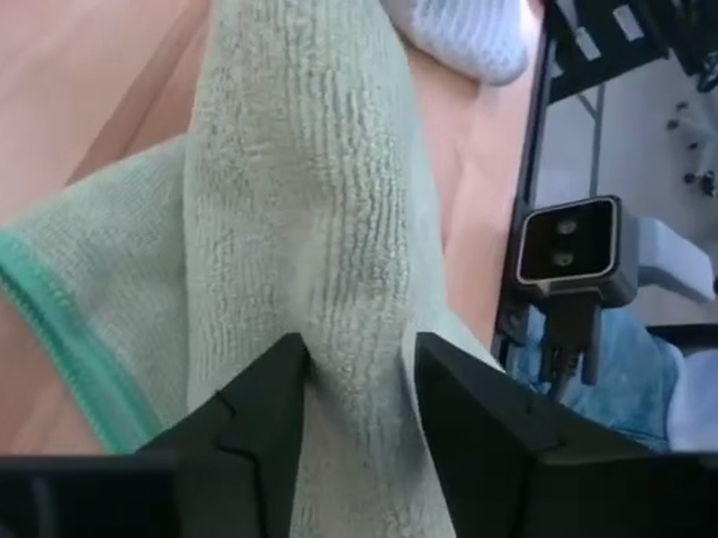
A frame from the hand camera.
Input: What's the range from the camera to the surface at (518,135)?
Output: 28.6 centimeters
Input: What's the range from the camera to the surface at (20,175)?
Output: 11.2 centimeters
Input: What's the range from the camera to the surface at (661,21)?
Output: 54.8 centimeters
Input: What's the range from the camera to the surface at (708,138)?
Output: 433.8 centimeters
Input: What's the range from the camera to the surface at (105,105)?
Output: 12.9 centimeters
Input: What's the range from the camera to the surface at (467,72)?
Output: 25.7 centimeters
